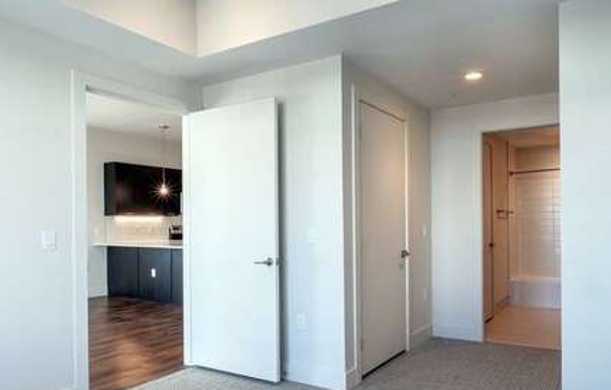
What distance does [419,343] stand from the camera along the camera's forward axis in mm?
4204

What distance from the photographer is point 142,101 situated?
11.6 ft

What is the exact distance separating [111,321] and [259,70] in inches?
142

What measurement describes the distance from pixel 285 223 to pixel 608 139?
7.02ft

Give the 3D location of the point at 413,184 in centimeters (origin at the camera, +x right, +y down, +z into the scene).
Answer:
(102, -10, 423)

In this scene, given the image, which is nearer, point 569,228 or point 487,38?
point 569,228

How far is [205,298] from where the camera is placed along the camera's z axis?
12.1 ft

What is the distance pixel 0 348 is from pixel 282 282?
5.64 feet

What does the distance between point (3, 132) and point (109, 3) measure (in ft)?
3.09

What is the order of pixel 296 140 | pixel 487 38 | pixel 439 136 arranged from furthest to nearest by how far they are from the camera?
pixel 439 136 > pixel 296 140 > pixel 487 38

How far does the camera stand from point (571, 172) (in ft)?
7.49

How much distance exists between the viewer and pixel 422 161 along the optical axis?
4.45 metres

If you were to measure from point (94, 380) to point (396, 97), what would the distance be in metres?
3.28

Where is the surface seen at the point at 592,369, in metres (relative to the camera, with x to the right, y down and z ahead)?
(1.47, 0.89, 2.18)

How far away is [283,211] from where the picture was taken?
3.45 metres

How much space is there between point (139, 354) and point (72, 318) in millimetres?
1264

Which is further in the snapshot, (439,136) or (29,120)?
(439,136)

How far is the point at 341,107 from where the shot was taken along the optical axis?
124 inches

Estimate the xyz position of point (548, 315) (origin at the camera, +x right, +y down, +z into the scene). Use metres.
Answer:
(3.03, 1.50, 5.41)

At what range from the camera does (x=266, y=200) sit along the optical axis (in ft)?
10.9

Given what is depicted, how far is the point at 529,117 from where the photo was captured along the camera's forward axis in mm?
4108

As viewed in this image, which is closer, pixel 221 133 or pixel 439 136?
pixel 221 133

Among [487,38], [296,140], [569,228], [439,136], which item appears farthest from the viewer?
[439,136]
